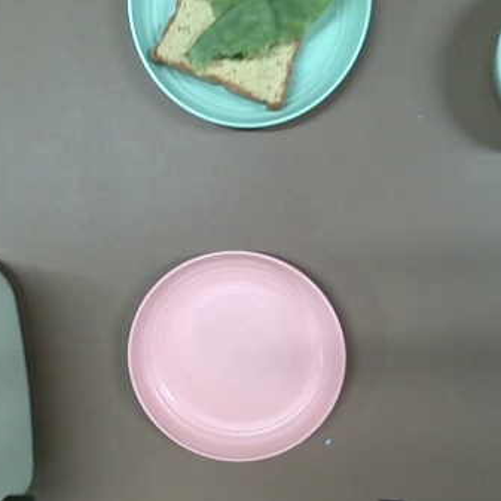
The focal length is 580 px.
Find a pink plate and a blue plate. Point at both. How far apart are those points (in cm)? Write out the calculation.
Pink plate: at (237, 344), depth ≈ 54.4 cm
Blue plate: at (330, 51), depth ≈ 47.9 cm
Difference across the image ≈ 26.0 cm
Depth difference = 54.4 - 47.9 = 6.5 cm
Distance = sqrt(difference across the image^2 + depth difference^2) = sqrt(26.0^2 + 6.5^2) = 26.8 cm
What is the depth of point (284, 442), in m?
0.55
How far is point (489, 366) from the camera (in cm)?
53.7
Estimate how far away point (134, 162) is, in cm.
51.8
